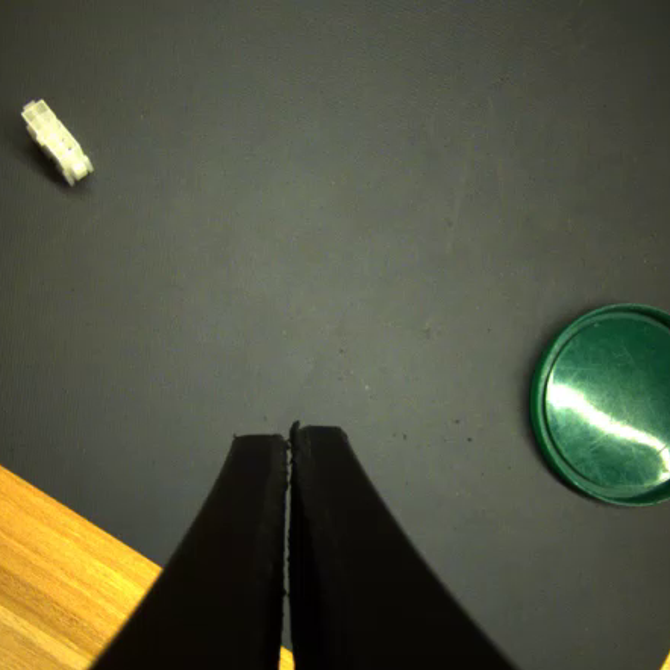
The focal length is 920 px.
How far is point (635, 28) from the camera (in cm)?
41.0
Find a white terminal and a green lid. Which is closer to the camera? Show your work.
White terminal: at (56, 144), depth ≈ 34.1 cm
Green lid: at (628, 400), depth ≈ 38.1 cm
Comparison: 34.1 < 38.1
Closer to the camera: white terminal
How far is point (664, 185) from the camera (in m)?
0.399
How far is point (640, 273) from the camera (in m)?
0.392
